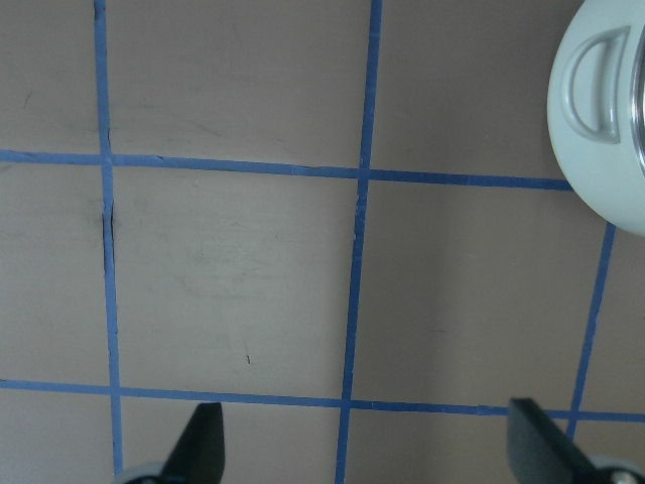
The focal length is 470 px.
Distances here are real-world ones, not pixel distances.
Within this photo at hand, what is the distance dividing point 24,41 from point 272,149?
23.8 cm

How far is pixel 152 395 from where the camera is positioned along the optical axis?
486 mm

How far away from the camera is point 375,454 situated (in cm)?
49.9

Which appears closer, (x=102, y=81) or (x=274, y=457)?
(x=102, y=81)

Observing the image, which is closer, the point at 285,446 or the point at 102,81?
the point at 102,81

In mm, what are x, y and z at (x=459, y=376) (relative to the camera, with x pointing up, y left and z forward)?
(-139, -136, 479)

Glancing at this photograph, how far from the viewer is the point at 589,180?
0.375m

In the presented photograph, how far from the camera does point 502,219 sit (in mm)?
443

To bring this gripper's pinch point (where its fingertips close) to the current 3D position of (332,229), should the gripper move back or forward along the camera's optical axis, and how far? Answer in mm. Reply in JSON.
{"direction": "forward", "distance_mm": 286}

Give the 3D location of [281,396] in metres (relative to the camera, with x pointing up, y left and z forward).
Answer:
(-0.162, 0.047, 0.485)

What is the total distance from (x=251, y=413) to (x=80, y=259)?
0.233m

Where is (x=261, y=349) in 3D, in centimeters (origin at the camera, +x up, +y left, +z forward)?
(-11.0, 6.6, 47.4)

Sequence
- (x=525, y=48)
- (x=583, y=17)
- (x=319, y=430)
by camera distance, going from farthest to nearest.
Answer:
(x=319, y=430)
(x=525, y=48)
(x=583, y=17)

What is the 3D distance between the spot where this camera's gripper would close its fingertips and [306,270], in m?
0.298

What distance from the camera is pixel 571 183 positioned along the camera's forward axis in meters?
0.401

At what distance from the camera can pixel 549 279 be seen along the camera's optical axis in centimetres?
45.6

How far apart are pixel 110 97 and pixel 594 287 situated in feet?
1.617

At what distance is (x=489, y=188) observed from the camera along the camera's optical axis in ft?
1.434

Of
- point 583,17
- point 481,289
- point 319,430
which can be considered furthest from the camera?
point 319,430

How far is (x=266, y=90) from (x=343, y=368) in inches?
11.09

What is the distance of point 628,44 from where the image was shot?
30.0 cm

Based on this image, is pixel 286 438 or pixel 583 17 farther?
pixel 286 438

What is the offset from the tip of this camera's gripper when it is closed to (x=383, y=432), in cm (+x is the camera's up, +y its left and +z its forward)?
(-14.4, -4.8, 33.3)

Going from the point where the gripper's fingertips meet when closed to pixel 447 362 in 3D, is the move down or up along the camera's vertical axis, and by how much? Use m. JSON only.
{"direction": "down", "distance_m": 0.065}

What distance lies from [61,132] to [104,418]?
0.296 metres

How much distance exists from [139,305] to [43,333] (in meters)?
0.105

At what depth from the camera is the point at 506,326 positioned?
46.7cm
